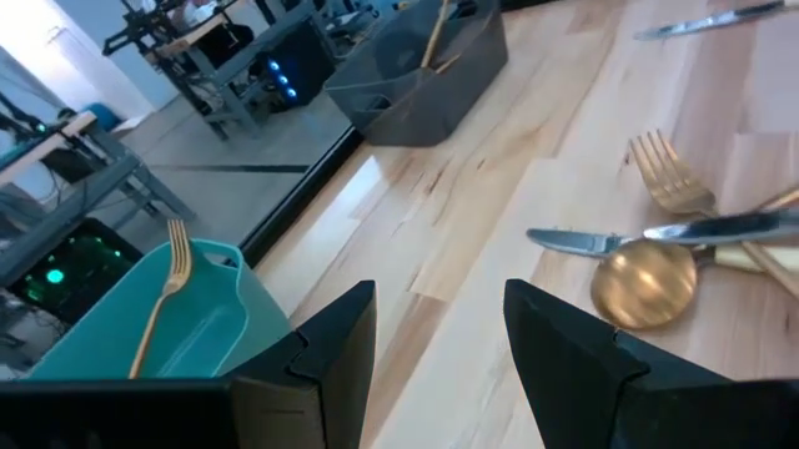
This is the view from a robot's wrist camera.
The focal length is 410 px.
Select the object farther from the gripper's fingertips: the teal bin @ (222, 322) or the silver knife blade @ (762, 225).
the teal bin

Tell me if the gripper is on the right or left side of the gold fork @ (179, 238) as shown in the photo.
right

From the teal bin @ (222, 322), is the gold fork @ (179, 238) down or up in the frame?
up

